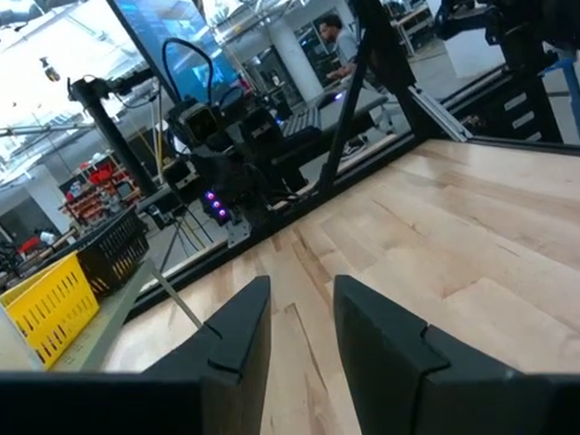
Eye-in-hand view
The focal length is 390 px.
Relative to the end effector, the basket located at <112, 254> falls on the left.
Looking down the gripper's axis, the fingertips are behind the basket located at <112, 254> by twenty-seven centimetres.
